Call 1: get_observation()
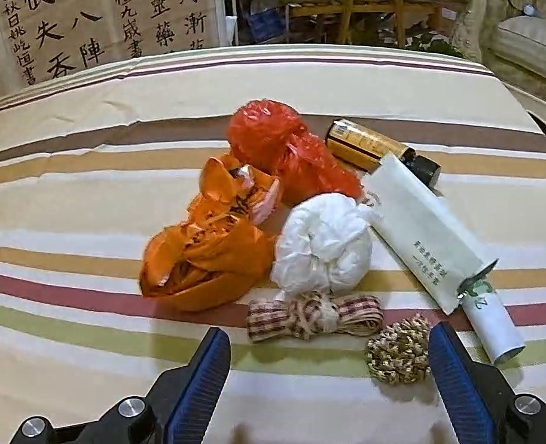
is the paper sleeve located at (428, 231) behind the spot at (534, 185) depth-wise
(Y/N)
N
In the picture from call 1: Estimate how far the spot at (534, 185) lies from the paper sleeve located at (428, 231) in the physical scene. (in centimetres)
Approx. 11.2 cm
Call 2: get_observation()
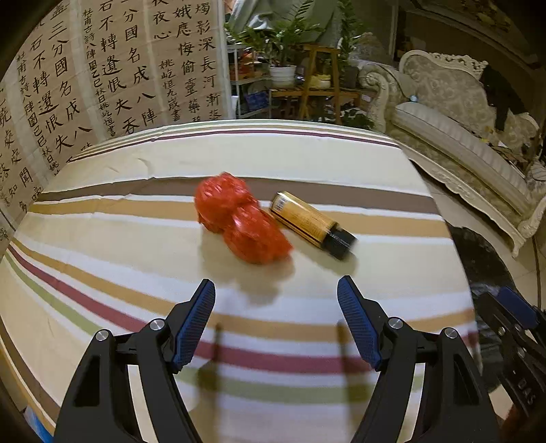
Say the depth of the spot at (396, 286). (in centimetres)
Approx. 13.6 cm
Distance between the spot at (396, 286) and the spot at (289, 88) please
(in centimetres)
Approx. 118.6 cm
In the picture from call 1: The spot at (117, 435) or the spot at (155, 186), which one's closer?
The spot at (117, 435)
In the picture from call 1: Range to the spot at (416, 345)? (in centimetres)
Approx. 13.0 cm
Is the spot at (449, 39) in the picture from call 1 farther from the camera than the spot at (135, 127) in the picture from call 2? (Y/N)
Y
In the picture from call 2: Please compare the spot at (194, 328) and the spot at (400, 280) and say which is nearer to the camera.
The spot at (194, 328)
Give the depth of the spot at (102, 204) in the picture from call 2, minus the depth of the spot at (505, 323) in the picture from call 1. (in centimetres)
7.6 cm
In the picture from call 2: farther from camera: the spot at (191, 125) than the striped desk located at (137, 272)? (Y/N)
Y
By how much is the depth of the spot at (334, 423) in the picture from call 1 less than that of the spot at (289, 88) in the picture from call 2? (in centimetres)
85.7 cm
